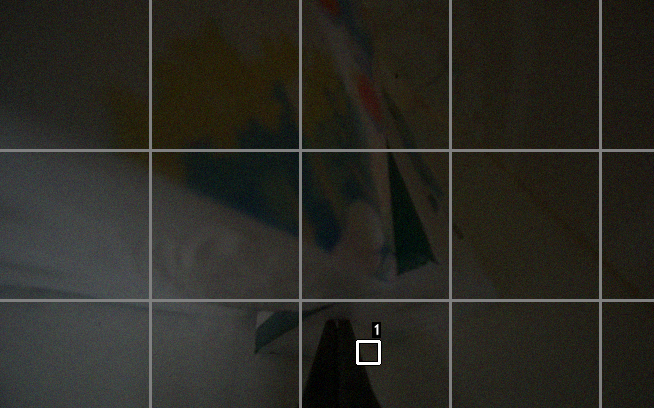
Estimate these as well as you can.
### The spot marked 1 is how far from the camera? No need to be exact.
5 inches

